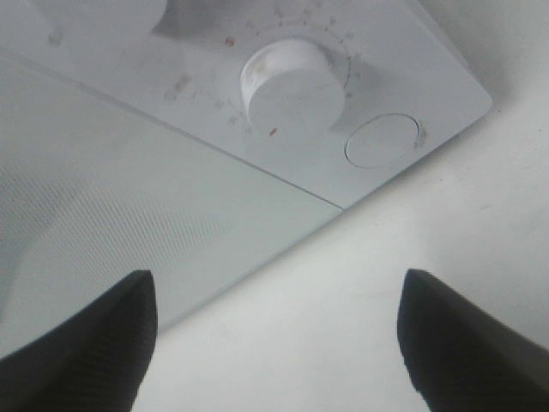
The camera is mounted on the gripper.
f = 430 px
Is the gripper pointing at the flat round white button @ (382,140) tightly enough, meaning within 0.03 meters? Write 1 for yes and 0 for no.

0

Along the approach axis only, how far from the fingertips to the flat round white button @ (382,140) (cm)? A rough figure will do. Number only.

10

